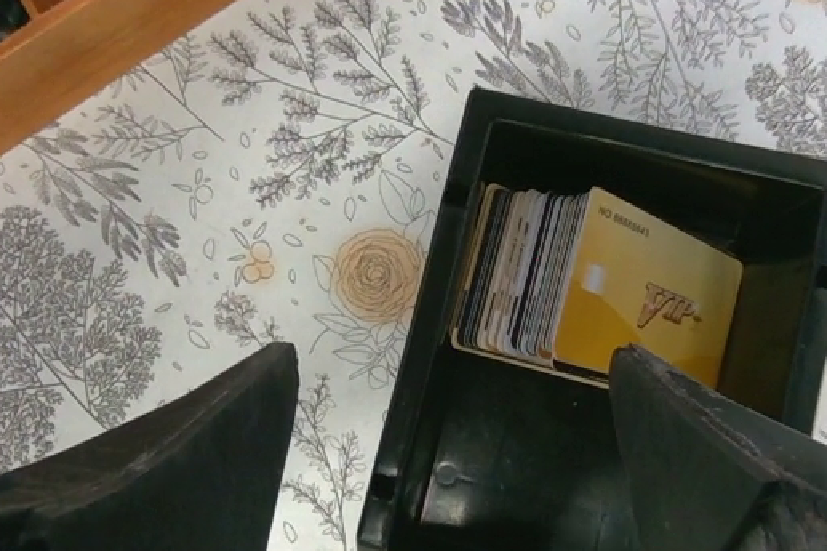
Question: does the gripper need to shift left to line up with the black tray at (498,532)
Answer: No

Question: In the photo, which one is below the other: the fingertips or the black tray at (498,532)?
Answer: The black tray at (498,532)

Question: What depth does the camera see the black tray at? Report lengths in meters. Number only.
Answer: 0.272

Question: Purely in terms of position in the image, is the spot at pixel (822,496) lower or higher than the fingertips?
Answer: Lower

